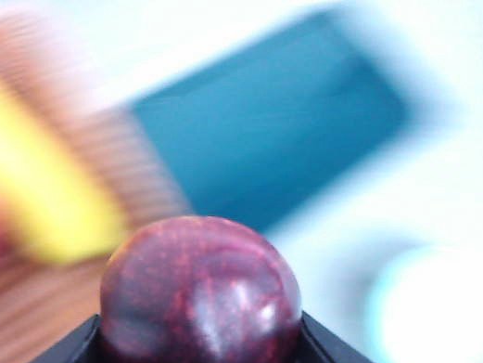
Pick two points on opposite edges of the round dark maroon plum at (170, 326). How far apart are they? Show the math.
Real size ~ 4.9 cm
Edge pixels: (101, 322), (298, 334)
Size in the image = sqrt((298 - 101)**2 + (334 - 322)**2) = 197 px
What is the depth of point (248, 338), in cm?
9.2
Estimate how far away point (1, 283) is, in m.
0.288
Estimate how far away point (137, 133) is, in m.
0.348
